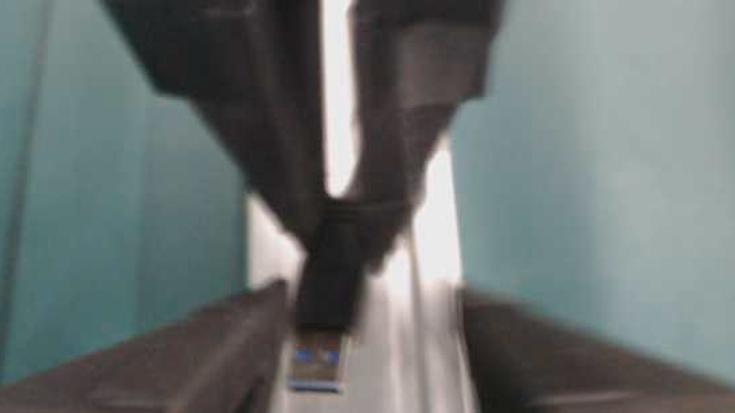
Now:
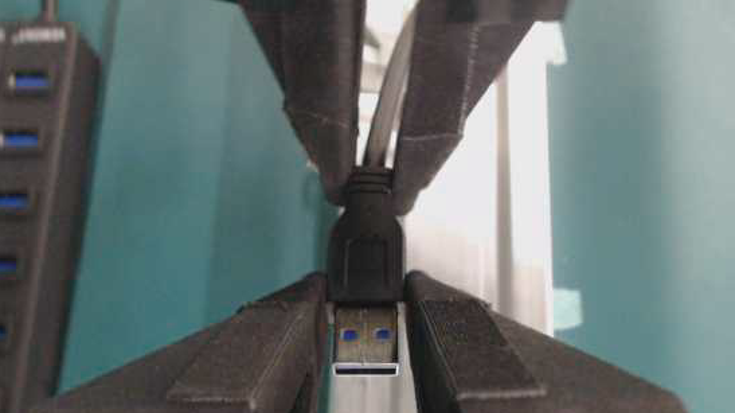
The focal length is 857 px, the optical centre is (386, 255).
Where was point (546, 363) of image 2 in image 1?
on the gripper
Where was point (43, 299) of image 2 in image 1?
out of view
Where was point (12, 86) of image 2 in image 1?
out of view
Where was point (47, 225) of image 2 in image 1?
out of view
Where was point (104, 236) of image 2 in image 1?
out of view
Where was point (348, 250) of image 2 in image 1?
moved
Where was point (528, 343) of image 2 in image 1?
on the gripper
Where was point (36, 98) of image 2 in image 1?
out of view
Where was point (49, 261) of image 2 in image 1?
out of view
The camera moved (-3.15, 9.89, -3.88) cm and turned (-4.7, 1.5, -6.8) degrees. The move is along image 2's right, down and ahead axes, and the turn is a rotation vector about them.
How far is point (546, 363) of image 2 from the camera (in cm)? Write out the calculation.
In image 1: it moves with the camera, so can't triangulate
Depth ≈ 9.8 cm
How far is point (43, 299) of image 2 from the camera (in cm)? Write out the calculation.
In image 1: out of view, so can't triangulate
Depth ≈ 25.0 cm
